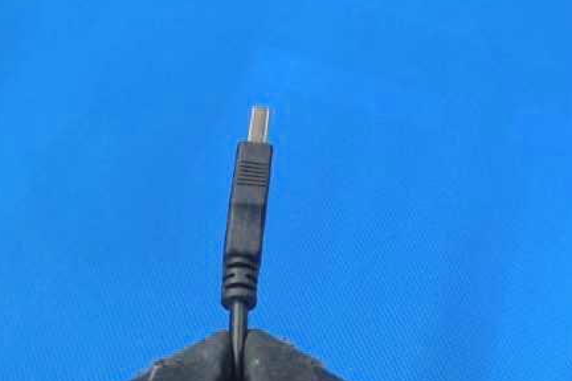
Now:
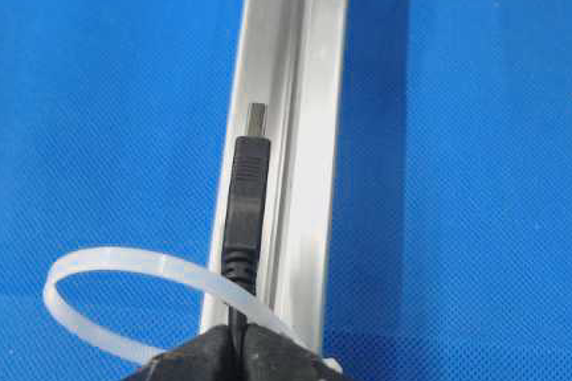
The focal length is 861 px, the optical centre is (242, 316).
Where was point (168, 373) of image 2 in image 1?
on the gripper
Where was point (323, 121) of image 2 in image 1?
out of view
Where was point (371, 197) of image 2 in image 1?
out of view
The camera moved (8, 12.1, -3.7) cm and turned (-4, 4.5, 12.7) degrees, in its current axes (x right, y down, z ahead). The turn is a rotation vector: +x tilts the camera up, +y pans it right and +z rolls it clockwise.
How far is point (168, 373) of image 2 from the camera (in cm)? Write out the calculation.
Same point in image 1: it moves with the camera, so can't triangulate
Depth ≈ 11.6 cm
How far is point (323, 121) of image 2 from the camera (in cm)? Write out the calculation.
Same point in image 1: out of view, so can't triangulate
Depth ≈ 23.3 cm
